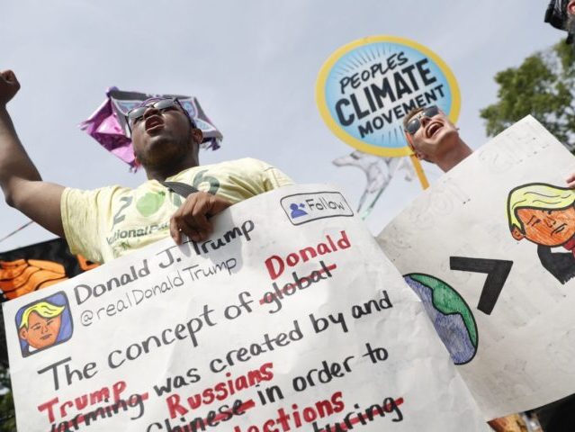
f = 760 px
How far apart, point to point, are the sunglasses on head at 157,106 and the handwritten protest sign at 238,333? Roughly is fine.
roughly 0.7 m
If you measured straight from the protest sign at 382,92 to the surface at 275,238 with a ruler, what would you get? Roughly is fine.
roughly 1.5 m
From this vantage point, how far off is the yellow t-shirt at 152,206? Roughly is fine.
roughly 1.5 m
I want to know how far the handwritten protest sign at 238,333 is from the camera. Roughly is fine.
roughly 1.3 m
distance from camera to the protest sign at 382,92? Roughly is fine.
roughly 2.7 m
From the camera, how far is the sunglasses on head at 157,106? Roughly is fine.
roughly 1.7 m
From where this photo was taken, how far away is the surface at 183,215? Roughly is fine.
roughly 1.3 m
